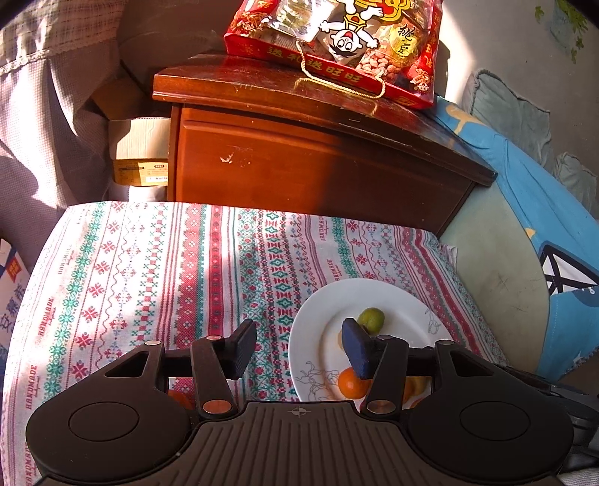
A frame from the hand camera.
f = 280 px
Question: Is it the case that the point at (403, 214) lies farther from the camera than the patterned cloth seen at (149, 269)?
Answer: yep

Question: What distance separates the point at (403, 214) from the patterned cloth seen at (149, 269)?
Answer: 36.1 centimeters

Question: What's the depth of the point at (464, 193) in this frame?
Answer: 39.9 centimeters

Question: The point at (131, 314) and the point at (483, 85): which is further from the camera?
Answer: the point at (483, 85)

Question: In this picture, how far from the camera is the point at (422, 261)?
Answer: 40.2 centimeters

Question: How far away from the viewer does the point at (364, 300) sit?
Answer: 30.7 centimeters

